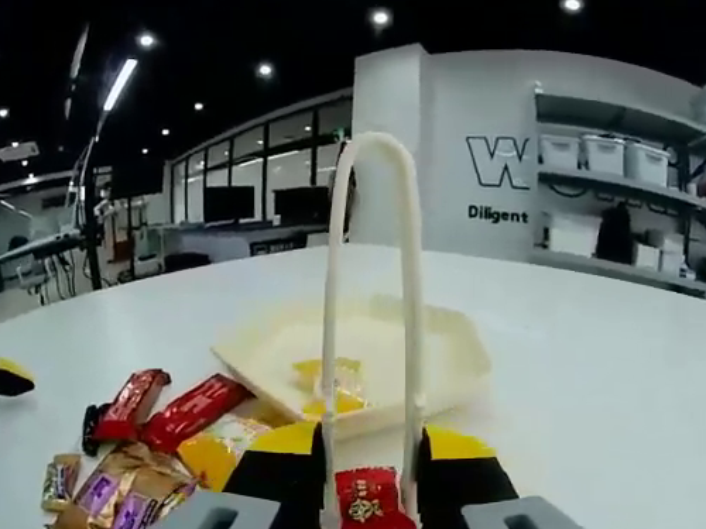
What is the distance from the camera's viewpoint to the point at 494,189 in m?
2.272

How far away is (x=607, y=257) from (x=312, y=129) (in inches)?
141.25

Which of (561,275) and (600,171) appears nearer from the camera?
(561,275)

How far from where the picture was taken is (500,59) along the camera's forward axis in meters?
2.005

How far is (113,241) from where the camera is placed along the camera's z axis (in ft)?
12.892

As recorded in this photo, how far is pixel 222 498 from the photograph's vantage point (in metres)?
0.049

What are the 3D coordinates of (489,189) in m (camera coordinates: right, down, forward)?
(1.142, -0.657, 2.297)

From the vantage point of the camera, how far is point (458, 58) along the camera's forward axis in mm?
2212

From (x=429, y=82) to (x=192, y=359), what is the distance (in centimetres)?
291.6

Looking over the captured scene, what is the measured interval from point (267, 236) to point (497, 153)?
200.1cm

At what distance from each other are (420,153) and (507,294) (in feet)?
7.153

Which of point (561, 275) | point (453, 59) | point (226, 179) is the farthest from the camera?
point (226, 179)

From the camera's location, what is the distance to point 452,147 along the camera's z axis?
2.402 meters

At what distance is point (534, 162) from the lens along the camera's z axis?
5.124 feet

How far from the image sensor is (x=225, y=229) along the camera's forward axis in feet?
7.810

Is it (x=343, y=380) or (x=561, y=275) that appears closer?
(x=343, y=380)

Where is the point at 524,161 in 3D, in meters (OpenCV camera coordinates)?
(1.404, -0.894, 2.087)
